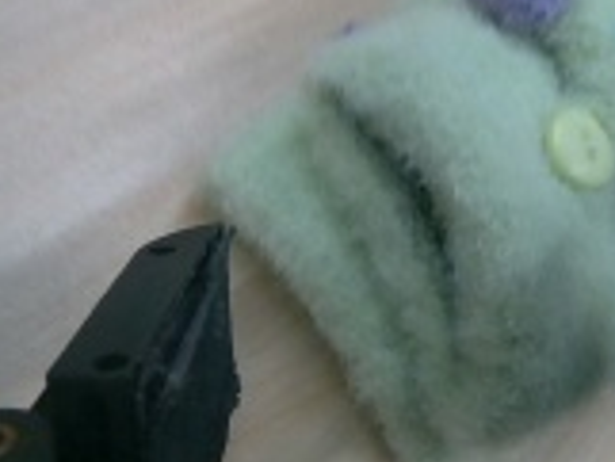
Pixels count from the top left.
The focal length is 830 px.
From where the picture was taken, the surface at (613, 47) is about 11 centimeters away.
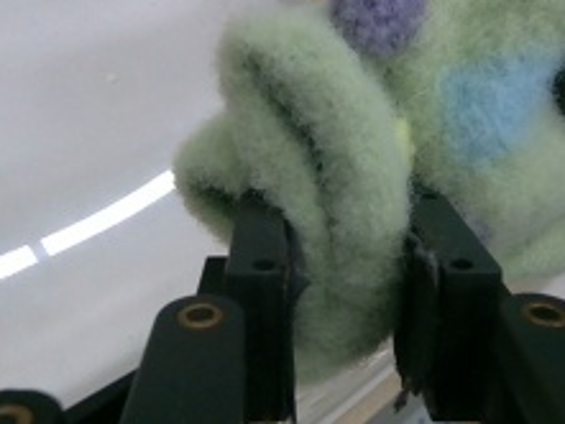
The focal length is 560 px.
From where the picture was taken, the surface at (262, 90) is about 8 centimeters away.
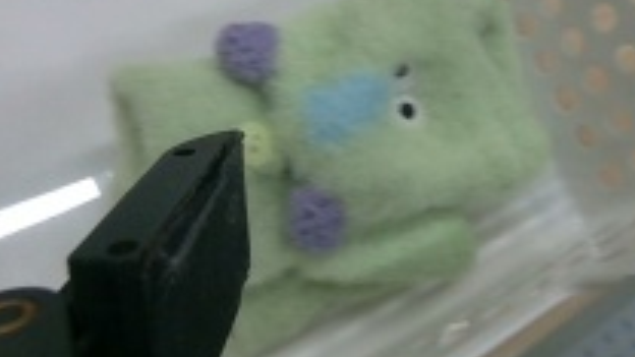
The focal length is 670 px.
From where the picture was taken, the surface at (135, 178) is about 16 centimeters away.
